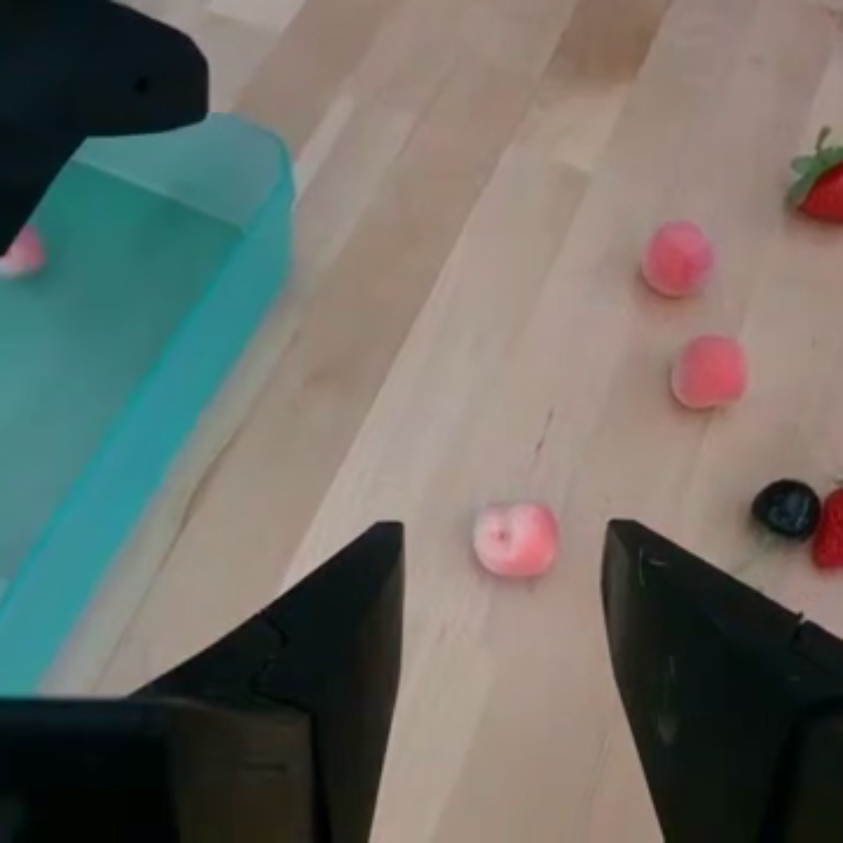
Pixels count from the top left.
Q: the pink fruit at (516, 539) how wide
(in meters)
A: Roughly 0.033 meters.
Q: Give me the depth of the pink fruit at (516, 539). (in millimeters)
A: About 293 millimeters from the camera.
